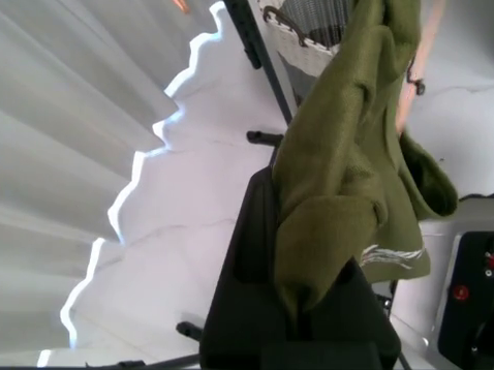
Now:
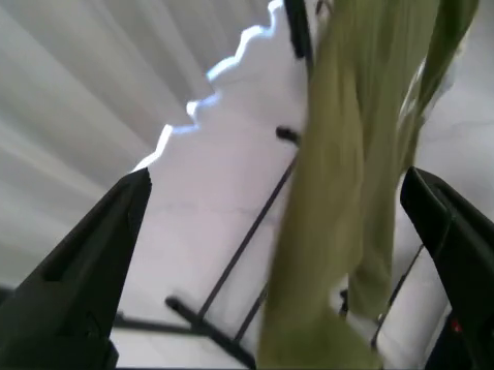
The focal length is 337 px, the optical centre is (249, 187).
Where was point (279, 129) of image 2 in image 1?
[249, 133]
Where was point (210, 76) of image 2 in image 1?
[169, 93]
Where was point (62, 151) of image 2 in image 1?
[37, 203]
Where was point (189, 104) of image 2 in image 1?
[155, 126]
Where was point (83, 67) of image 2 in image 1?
[39, 115]
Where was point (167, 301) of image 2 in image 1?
[179, 328]
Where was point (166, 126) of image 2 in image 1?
[137, 153]
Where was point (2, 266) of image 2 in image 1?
[1, 333]
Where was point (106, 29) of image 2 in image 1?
[55, 71]
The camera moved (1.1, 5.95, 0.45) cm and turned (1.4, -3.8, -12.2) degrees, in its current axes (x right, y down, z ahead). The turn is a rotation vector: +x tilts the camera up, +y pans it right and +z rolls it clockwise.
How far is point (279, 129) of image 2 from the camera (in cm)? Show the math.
In image 1: (249, 133)
Lens distortion: small
Without the rotation = (249, 133) rotated by (-1.4, 3.8, 12.2) degrees = (282, 145)
Disparity in y = 145 - 129 = 16 px
Pixels from centre = 145 - 187 = -42 px
Depth = (focal length * move down - pixels from centre * move ahead) / disparity = (337 * 5.95 - (-42) * 0.45) / 16 = (2005.15 - (-18.9)) / 16 = 2024.05 / 16 = 126.5 cm
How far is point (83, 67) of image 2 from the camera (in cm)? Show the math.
In image 1: (39, 115)
Lens distortion: small
Without the rotation = (39, 115) rotated by (-1.4, 3.8, 12.2) degrees = (88, 87)
Disparity in y = 87 - 67 = 20 px
Pixels from centre = 87 - 187 = -100 px
Depth = (focal length * move down - pixels from centre * move ahead) / disparity = (337 * 5.95 - (-100) * 0.45) / 20 = (2005.15 - (-45)) / 20 = 2050.15 / 20 = 102.5 cm
